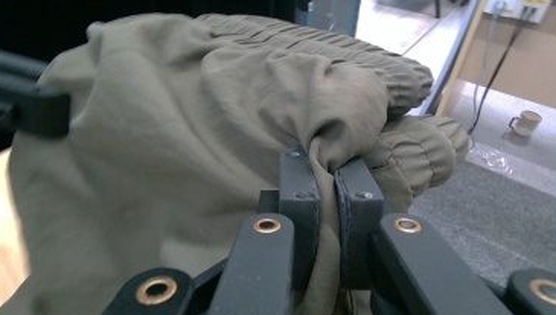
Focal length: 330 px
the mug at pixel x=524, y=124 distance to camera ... 1.546 meters.
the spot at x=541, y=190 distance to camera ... 1.300 meters.
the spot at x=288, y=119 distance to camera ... 0.128 meters.
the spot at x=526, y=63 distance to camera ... 1.142 meters.
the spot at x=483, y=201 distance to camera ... 1.260 meters.
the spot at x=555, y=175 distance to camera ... 1.360 meters.
